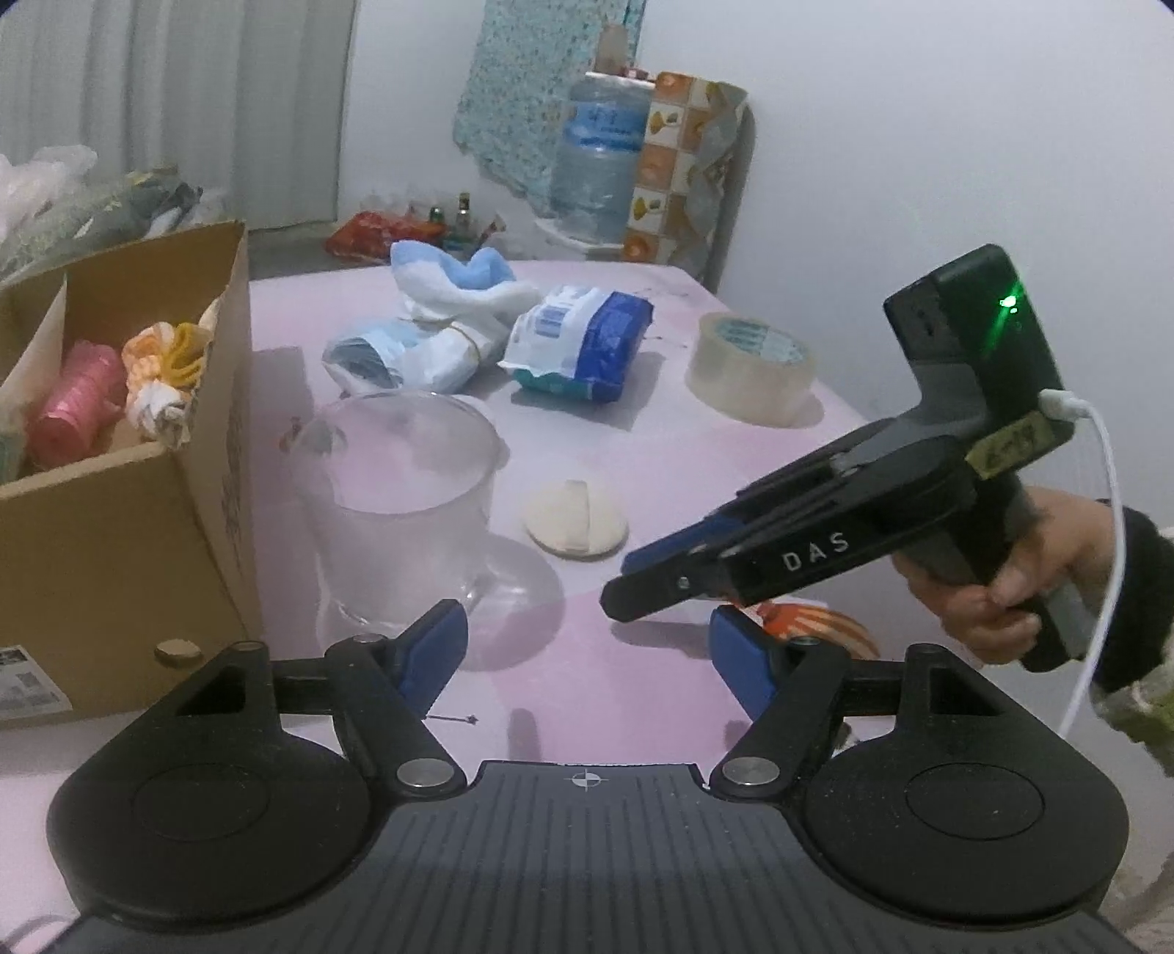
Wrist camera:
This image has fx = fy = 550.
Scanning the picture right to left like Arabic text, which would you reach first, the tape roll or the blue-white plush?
The tape roll

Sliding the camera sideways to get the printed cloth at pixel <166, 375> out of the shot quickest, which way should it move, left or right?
Right

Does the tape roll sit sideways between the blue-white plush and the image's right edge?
Yes

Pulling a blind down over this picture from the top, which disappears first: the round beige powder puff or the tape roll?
The tape roll

